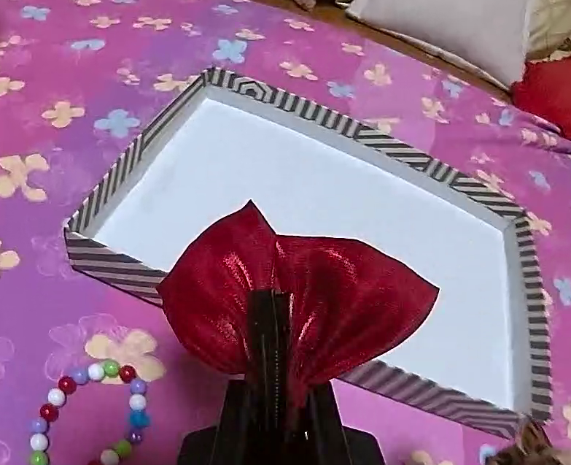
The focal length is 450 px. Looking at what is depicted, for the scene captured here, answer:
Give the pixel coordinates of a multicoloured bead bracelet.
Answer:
(92,429)

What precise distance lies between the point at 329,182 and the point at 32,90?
0.293 meters

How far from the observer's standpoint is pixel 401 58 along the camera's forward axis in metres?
0.647

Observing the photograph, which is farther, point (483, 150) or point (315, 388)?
point (483, 150)

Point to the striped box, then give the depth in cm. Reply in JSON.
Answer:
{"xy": [523, 258], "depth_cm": 36.7}

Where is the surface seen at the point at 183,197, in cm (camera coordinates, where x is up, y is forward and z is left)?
(2.6, 32.2, 7.4)

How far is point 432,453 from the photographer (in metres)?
0.246

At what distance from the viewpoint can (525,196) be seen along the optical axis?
496 millimetres

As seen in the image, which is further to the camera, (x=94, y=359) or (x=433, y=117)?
(x=433, y=117)

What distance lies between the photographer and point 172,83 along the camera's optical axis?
0.426 m

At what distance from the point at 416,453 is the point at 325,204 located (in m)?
0.202

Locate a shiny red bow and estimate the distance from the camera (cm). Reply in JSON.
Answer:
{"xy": [300, 287], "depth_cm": 12.1}

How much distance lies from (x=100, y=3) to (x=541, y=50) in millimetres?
973

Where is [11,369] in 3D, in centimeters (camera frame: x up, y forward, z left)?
(-7.1, 20.6, 15.2)

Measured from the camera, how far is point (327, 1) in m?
0.831

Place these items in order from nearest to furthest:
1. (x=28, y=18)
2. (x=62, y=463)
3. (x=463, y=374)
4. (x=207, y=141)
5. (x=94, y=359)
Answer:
(x=62, y=463)
(x=94, y=359)
(x=463, y=374)
(x=207, y=141)
(x=28, y=18)

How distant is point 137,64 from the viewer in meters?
0.435

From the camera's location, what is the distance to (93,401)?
0.693 feet

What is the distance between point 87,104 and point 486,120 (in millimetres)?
505

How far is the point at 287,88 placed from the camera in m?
0.478
